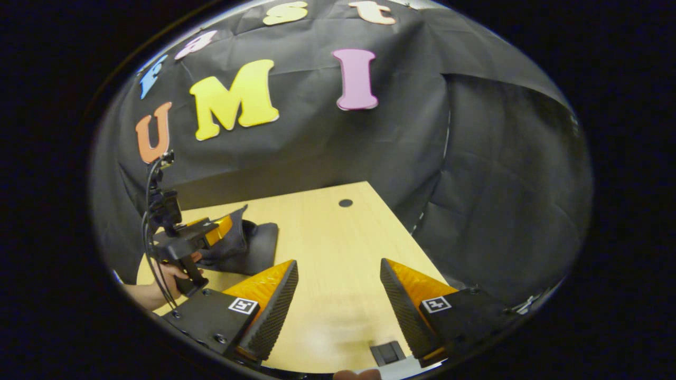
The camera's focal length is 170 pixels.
**Compare the depth of the point at (x=278, y=177) and the jeans located at (x=231, y=244). Which is farther?**
The point at (x=278, y=177).

**Compare the depth of the tabletop located at (x=345, y=202) and the point at (x=428, y=195). Which is farther?**
The point at (x=428, y=195).

**Compare the depth of the point at (x=263, y=93) and the point at (x=351, y=191). Which is farther?**
The point at (x=351, y=191).

**Compare the depth of the point at (x=328, y=176) and the point at (x=350, y=87). Which is farther?**
The point at (x=328, y=176).

